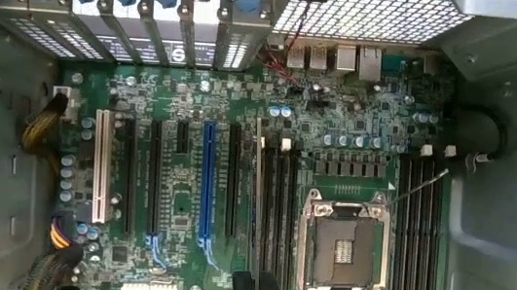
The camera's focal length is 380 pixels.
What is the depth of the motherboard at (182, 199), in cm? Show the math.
Physical size ≈ 27.4 cm
Opposite edges: (57, 203), (395, 193)
Size in the image = √((395 − 57)² + (203 − 193)²) = 338 px
Distance from the camera = focal length × physical size ÷ size in the image = 380 × 27.4 ÷ 338 = 30.8 cm
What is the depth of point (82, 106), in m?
0.299
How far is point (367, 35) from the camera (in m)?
0.265
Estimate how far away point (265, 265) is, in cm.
31.0
